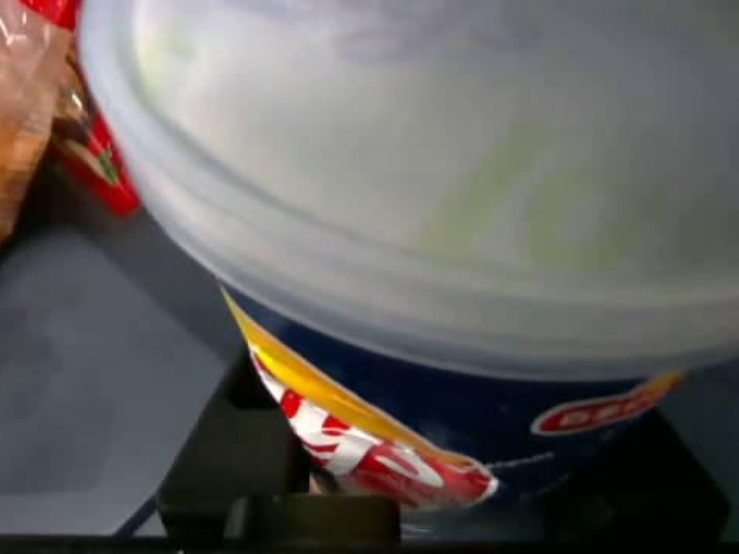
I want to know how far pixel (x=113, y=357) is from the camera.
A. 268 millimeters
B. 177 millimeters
A
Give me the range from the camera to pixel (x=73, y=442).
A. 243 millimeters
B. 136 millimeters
A
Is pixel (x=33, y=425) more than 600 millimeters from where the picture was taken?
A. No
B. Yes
A
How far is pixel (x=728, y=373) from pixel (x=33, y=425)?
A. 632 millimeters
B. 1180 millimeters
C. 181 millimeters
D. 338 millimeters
D
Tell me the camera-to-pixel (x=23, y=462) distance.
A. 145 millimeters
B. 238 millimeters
B
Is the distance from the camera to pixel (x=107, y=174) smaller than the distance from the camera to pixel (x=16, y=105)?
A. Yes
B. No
B
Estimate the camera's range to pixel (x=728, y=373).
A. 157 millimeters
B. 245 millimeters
B
